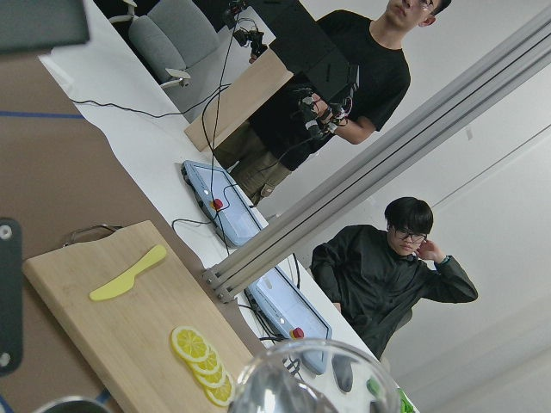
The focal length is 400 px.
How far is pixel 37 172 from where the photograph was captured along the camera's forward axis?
1.825ft

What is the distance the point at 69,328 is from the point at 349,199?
410mm

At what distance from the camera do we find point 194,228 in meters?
0.999

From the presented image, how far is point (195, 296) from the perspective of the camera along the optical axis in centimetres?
62.9

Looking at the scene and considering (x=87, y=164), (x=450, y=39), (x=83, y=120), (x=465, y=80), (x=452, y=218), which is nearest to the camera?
(x=465, y=80)

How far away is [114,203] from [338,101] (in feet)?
2.626

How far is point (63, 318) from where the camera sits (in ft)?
1.426

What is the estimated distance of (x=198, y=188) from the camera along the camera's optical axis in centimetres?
109.8

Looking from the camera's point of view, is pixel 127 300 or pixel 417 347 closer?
pixel 127 300

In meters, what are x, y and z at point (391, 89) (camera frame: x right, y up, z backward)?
(0.467, 0.470, -1.621)

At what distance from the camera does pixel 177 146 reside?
1233mm

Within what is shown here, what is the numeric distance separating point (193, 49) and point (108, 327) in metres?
2.157

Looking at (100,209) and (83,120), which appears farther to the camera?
(83,120)

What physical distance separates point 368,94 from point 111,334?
1.416 meters

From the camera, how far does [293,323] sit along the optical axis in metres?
1.031

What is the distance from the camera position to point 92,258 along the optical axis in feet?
1.677

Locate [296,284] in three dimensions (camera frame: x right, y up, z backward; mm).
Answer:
(63, -248, -1245)

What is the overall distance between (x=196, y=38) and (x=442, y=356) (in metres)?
2.538

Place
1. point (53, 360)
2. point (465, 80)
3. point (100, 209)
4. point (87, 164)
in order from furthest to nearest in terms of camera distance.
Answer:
point (87, 164), point (100, 209), point (465, 80), point (53, 360)

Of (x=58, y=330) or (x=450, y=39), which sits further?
(x=450, y=39)

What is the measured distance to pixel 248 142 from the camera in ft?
5.537

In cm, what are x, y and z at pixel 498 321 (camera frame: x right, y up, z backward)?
(140.3, -73.4, -250.6)

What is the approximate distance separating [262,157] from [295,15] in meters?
0.627
